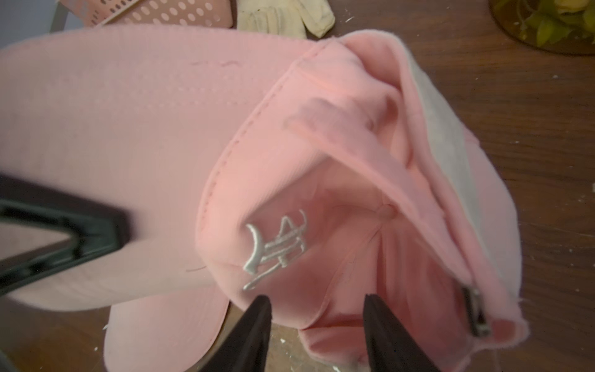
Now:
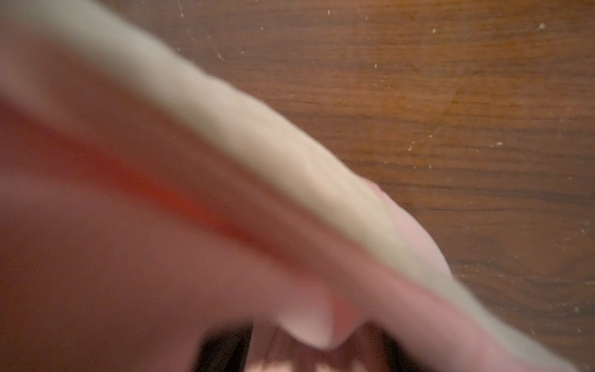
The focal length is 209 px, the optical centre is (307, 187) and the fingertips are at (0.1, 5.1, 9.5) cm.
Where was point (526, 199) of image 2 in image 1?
[534, 176]
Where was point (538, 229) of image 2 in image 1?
[542, 195]
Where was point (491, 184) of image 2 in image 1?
[509, 165]
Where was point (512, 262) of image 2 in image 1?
[521, 212]
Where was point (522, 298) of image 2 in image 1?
[527, 236]
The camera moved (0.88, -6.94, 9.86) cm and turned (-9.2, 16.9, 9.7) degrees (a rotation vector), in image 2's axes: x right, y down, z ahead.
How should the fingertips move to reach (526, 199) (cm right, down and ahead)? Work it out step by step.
In image 1: (534, 176)
Lens distortion: small
Corrected for the turn = (534, 176) rotated by (9.2, -16.9, -9.7) degrees = (428, 121)
Disparity in x = 428 - 526 = -98 px
Pixels from centre = 428 - 307 = 121 px
Depth = (focal length * move right - pixels from centre * move ahead) / disparity = (209 * 0.88 - 121 * 9.86) / (-98) = (183.92 - 1193.06) / (-98) = -1009.14 / (-98) = 10.3 cm
Right of the camera = (x - centre x) * depth / focal length = (526 - 307) * 10.3 / 209 = 10.8 cm
Down from the camera = (y - centre y) * depth / focal length = (199 - 187) * 10.3 / 209 = 0.6 cm
From the fingertips = (right, down, depth) - fingertips = (10.8, 0.6, 10.3) - (0.1, 5.1, 9.5) = (10.7, -4.5, 0.8) cm
Between the fingers? no
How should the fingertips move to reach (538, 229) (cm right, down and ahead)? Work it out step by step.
In image 1: (542, 195)
Lens distortion: small
Corrected for the turn = (542, 195) rotated by (9.2, -16.9, -9.7) degrees = (434, 136)
Disparity in x = 434 - 538 = -104 px
Pixels from centre = 434 - 307 = 127 px
Depth = (focal length * move right - pixels from centre * move ahead) / disparity = (209 * 0.88 - 127 * 9.86) / (-104) = (183.92 - 1252.22) / (-104) = -1068.3 / (-104) = 10.3 cm
Right of the camera = (x - centre x) * depth / focal length = (538 - 307) * 10.3 / 209 = 11.4 cm
Down from the camera = (y - centre y) * depth / focal length = (229 - 187) * 10.3 / 209 = 2.1 cm
From the fingertips = (right, down, depth) - fingertips = (11.4, 2.1, 10.3) - (0.1, 5.1, 9.5) = (11.3, -3.0, 0.8) cm
Between the fingers? no
